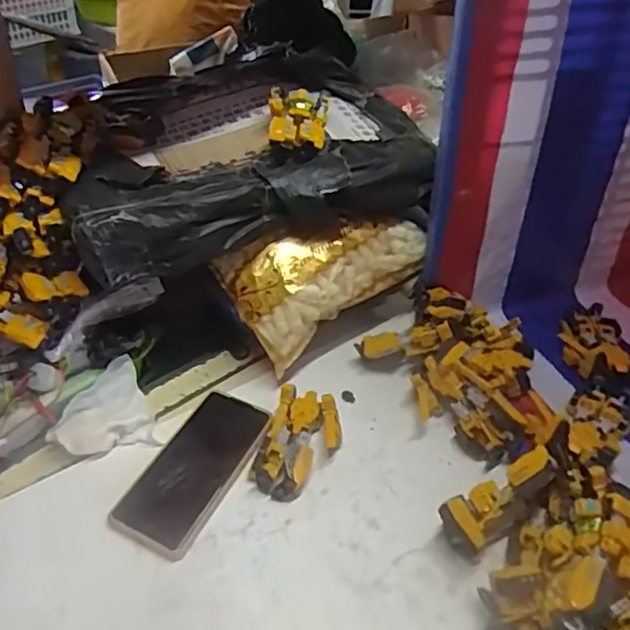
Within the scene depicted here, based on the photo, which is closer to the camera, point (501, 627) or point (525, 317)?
point (501, 627)

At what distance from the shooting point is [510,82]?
55.4 centimetres

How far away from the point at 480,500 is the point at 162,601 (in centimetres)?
25.4

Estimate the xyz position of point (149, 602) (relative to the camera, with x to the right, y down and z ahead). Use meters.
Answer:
(-0.127, 0.218, 0.466)

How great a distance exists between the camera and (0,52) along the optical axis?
506 millimetres

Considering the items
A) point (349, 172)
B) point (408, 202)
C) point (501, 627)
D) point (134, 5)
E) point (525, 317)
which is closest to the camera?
point (501, 627)

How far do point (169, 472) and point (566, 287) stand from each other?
0.501 metres

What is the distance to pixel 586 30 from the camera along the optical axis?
54.4 centimetres

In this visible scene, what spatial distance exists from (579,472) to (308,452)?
0.225 meters

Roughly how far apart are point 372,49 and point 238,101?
0.358 meters

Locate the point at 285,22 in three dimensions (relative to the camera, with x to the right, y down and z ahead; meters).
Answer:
(-0.045, -0.444, 0.865)

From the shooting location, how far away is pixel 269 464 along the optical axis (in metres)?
0.556

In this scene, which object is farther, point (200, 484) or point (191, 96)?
point (191, 96)

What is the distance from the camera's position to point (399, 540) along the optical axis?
0.523 meters

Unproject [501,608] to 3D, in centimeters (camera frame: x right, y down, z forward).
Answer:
(13.4, 21.1, 46.3)

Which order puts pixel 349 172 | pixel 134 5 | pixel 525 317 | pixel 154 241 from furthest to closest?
pixel 134 5 > pixel 525 317 > pixel 349 172 > pixel 154 241

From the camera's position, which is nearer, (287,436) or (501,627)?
(501,627)

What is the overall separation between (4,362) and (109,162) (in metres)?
0.219

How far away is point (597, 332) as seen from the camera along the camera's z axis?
67.6cm

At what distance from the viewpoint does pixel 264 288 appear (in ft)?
1.960

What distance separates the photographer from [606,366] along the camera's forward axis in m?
0.625

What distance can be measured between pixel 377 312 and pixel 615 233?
28.9cm

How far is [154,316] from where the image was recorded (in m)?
0.650
